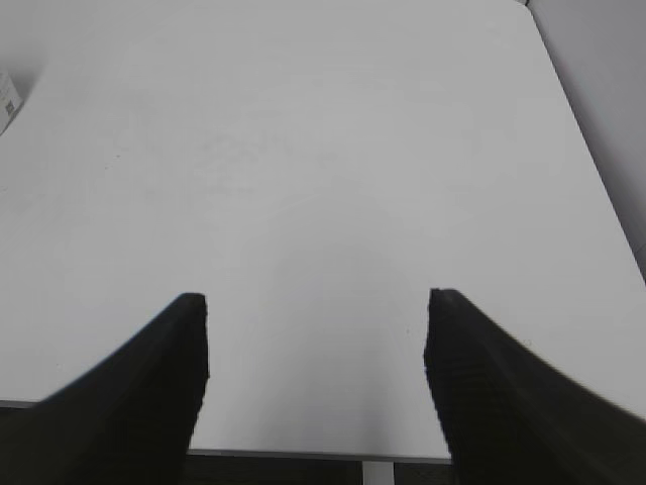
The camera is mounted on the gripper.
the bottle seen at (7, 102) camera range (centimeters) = 44.9
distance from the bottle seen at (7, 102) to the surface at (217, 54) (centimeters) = 21.1
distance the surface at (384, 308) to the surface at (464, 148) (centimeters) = 20.7
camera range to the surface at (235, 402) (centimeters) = 33.6
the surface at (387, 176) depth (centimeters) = 47.0
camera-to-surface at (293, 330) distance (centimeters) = 37.0
